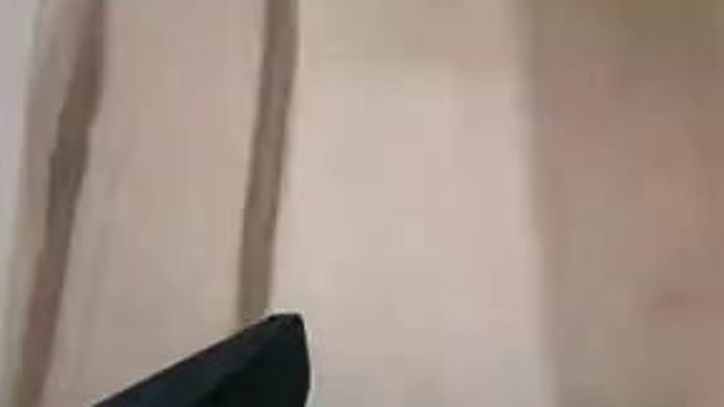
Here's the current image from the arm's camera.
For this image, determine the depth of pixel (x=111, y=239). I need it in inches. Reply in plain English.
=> Approximately 5.6 inches.
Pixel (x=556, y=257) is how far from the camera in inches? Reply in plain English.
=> Roughly 5.7 inches from the viewpoint.
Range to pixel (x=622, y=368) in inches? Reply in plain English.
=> Close to 5.5 inches.
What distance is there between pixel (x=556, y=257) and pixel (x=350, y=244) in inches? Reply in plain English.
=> I get 1.4 inches.
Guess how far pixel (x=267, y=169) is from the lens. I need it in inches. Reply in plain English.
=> The depth is 5.8 inches.
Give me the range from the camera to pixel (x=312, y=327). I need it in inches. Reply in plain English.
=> Close to 5.5 inches.
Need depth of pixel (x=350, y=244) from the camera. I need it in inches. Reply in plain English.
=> About 5.7 inches.
